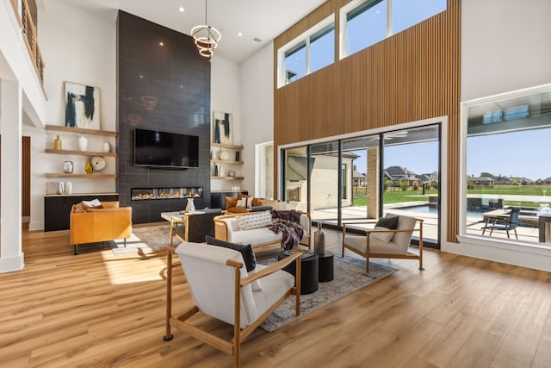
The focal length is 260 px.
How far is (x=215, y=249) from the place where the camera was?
1809mm

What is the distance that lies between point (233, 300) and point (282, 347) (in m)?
0.61

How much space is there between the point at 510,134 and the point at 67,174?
957 centimetres

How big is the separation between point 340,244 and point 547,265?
3010mm

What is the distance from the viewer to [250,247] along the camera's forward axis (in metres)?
2.14

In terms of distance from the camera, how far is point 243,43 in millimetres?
9039

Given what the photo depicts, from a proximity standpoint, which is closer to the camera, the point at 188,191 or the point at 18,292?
the point at 18,292

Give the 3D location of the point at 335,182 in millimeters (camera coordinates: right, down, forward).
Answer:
(1626, -47, 7188)

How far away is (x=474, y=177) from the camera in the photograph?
4.69 meters

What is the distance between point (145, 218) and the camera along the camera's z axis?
7809 mm

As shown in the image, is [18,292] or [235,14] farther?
[235,14]

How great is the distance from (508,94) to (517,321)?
11.6ft

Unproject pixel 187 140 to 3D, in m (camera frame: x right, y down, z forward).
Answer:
(-2.88, -1.40, 8.62)

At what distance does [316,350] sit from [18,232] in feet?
14.6

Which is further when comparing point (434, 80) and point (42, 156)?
point (42, 156)

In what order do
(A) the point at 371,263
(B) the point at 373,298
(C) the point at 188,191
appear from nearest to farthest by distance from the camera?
(B) the point at 373,298, (A) the point at 371,263, (C) the point at 188,191

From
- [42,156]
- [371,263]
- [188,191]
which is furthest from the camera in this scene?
[188,191]

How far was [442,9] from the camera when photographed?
500 centimetres

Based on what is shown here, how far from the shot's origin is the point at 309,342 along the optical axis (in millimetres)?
2117

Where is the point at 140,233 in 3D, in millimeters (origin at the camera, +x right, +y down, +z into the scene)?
(-3246, 1203, 6371)

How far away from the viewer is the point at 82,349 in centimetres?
203

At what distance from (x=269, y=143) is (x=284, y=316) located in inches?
286

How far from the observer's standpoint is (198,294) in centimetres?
208
